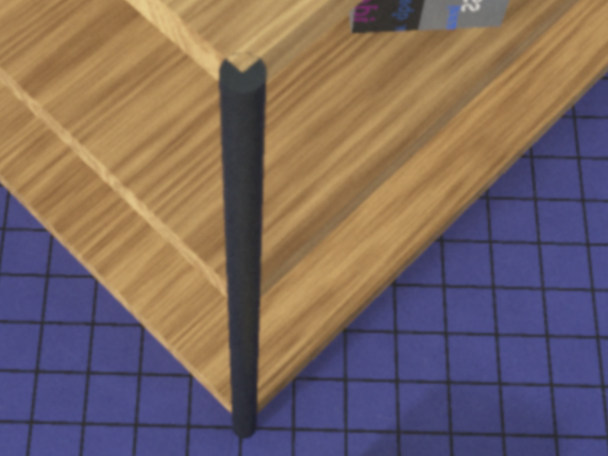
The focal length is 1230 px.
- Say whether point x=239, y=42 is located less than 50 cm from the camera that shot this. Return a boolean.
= true
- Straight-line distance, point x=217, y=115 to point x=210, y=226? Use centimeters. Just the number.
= 5.0
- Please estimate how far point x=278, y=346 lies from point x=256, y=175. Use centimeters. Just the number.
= 28.5
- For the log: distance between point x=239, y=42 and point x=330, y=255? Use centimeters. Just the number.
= 34.5
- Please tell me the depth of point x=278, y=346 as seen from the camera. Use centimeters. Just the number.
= 63.8
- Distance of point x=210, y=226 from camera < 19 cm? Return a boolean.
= false
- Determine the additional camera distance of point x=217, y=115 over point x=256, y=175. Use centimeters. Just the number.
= 13.9
